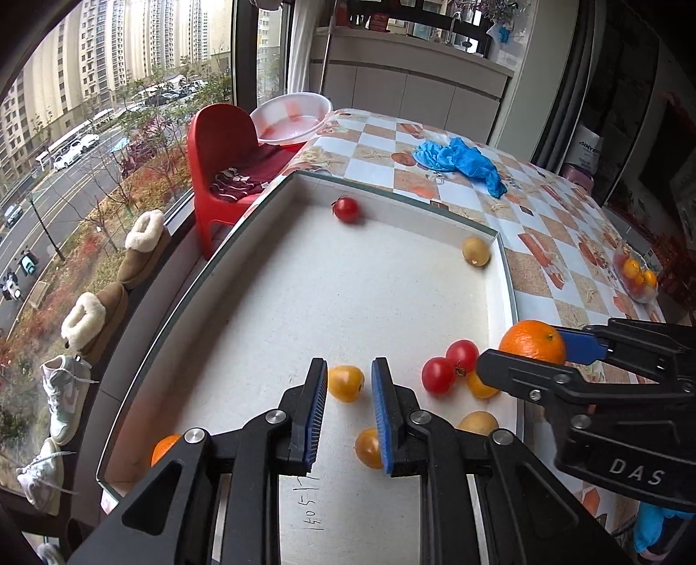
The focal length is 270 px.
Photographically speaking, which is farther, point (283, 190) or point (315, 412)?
point (283, 190)

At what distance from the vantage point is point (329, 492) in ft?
0.374

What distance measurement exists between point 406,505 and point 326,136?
480 millimetres

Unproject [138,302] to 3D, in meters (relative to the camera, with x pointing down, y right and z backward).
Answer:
(0.016, -0.624, -0.609)

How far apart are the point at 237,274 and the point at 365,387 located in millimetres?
124

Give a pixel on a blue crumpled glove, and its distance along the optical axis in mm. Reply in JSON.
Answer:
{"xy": [461, 161], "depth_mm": 364}

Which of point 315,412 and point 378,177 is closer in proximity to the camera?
point 315,412

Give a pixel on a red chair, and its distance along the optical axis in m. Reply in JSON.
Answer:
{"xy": [222, 165], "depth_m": 0.724}

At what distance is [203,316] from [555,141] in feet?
6.138

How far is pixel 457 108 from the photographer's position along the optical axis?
1.195 metres

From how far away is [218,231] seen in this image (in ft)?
2.709

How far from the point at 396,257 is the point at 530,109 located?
1.597 meters

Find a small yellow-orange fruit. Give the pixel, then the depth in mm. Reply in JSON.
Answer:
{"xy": [346, 383], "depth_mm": 137}

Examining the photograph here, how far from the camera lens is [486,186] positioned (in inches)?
14.57

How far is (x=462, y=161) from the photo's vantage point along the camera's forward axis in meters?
0.363

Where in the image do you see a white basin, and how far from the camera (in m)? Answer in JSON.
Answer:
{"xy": [292, 117], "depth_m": 1.078}

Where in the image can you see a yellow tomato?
(481,387)

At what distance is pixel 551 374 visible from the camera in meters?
0.082

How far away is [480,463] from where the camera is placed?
0.062 meters

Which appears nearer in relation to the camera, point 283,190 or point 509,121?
point 283,190

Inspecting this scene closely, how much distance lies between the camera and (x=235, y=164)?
2.554 ft

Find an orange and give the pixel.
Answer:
[165,448]

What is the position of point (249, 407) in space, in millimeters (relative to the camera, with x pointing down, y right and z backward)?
(63, -58, -136)
